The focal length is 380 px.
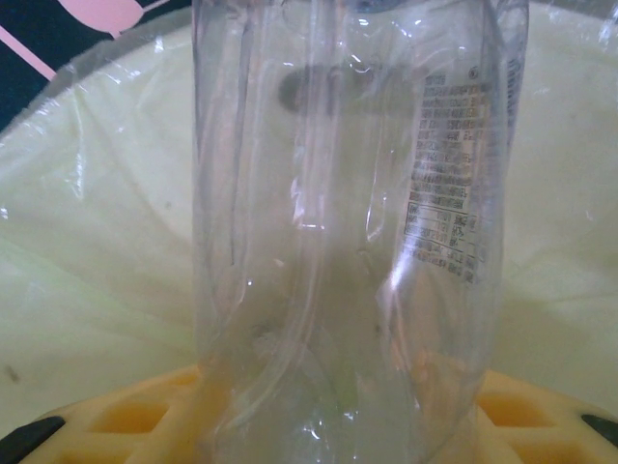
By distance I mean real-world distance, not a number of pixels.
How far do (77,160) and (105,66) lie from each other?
0.122 feet

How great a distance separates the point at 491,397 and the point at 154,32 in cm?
14.8

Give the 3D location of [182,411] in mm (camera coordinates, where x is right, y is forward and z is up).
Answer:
(-22, 66, -30)

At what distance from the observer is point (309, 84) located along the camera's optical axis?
0.406ft

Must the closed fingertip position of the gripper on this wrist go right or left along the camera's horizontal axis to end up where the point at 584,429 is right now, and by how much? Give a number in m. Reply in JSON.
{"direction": "right", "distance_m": 0.040}

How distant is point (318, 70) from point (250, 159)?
0.119ft

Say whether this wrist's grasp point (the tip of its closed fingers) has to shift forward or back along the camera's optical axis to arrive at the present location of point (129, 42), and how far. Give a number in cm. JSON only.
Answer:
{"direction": "forward", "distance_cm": 4.0}

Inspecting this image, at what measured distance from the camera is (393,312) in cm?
11.7

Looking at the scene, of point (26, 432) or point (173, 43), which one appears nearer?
point (26, 432)

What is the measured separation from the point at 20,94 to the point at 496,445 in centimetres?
33.6

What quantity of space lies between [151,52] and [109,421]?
123 millimetres

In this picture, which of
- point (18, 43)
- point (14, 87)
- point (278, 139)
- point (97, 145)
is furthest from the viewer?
point (14, 87)

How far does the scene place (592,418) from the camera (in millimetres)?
61

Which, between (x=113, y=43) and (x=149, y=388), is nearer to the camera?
(x=149, y=388)

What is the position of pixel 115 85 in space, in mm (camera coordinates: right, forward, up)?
(-71, 139, 55)

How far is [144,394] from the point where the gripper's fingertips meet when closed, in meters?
0.040

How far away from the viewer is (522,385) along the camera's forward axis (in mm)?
72

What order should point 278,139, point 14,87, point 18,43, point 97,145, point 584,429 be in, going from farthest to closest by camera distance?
1. point 14,87
2. point 18,43
3. point 97,145
4. point 278,139
5. point 584,429

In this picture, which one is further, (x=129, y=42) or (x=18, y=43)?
(x=18, y=43)

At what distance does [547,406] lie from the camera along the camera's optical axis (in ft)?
0.213

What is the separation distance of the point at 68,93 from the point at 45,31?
14.5 centimetres

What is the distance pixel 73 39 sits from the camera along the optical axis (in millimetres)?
240

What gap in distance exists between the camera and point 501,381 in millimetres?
74

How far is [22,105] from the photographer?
0.894ft

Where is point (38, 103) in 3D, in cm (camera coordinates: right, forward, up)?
(-9.4, 13.1, 4.6)

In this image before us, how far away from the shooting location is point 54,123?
13.5 centimetres

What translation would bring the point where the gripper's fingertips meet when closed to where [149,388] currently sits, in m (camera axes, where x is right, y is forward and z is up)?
(-0.033, -0.020, 0.005)
